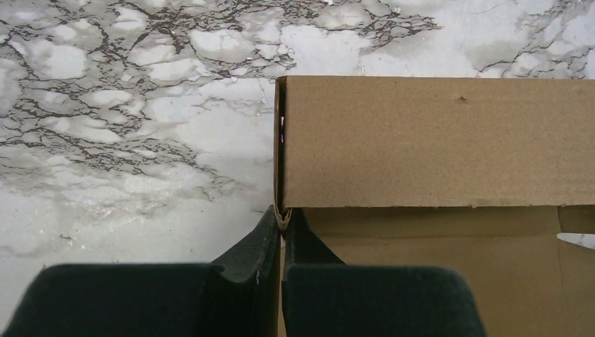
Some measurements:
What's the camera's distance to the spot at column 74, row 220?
16.5 centimeters
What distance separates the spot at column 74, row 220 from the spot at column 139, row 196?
3.5 centimeters
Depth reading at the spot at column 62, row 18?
17.7 centimeters
